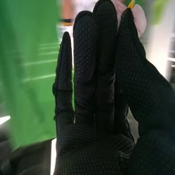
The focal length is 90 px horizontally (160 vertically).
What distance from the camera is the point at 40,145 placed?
2.250 meters

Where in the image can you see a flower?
(139, 19)
